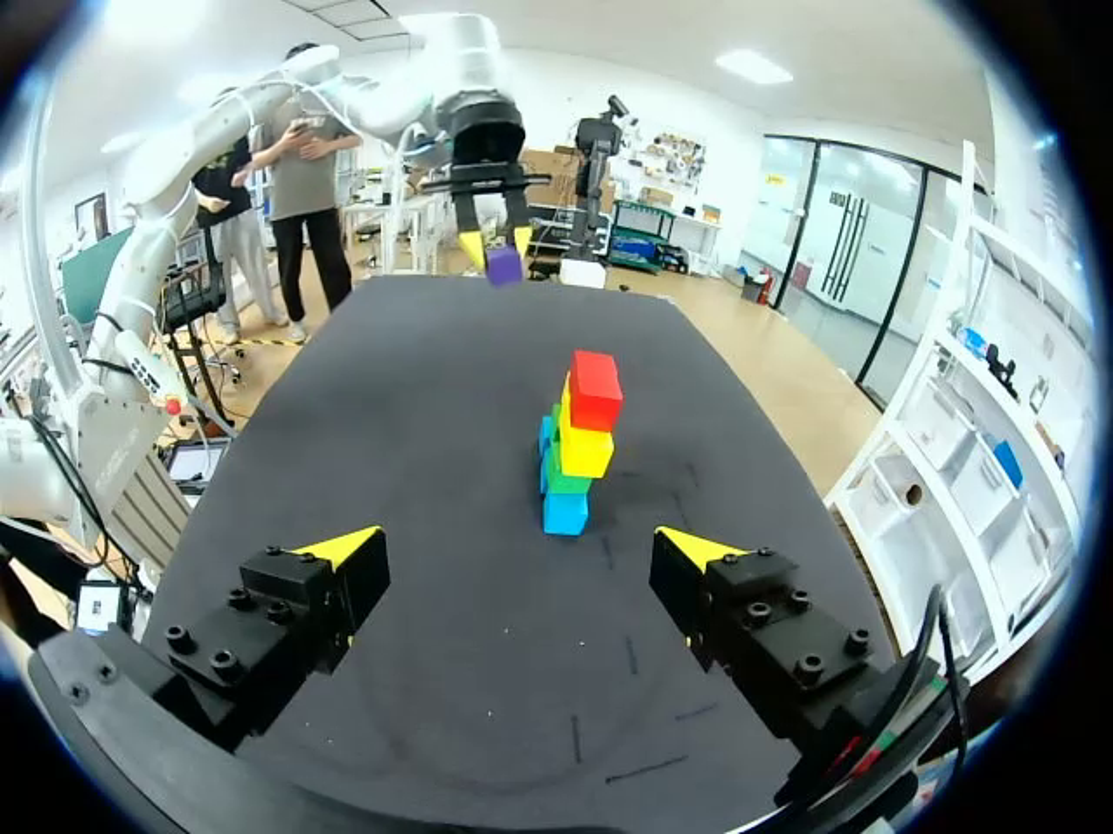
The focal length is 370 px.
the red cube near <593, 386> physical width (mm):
34
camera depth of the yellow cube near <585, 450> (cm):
24.8
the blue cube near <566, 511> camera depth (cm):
27.5
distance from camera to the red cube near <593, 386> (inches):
9.8
